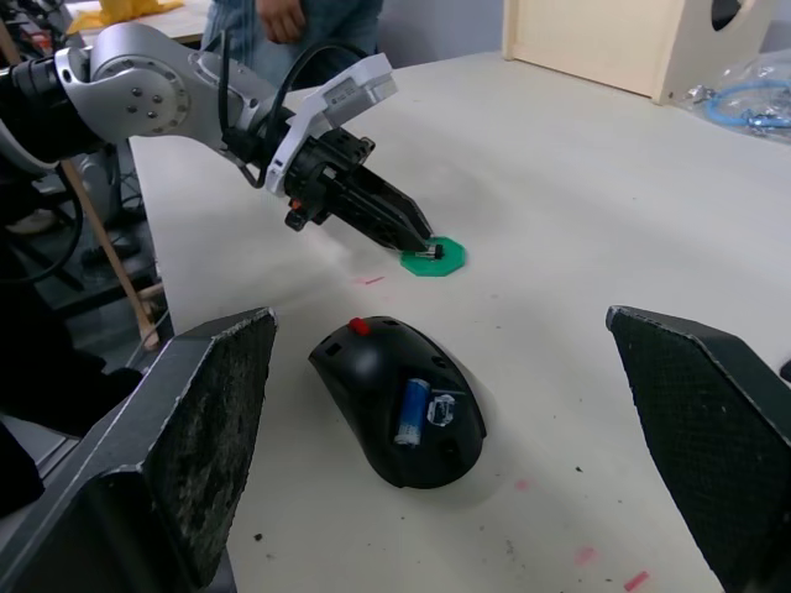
1. Suppose a sound pulse were emitted from the camera. Which would it hit sooner, the green octagonal disc near (422, 266) or the blue battery near (415, 395)?
The blue battery
2. Relative to the green octagonal disc near (422, 266), does the blue battery near (415, 395) belong to the background or the foreground of the shot?
The foreground
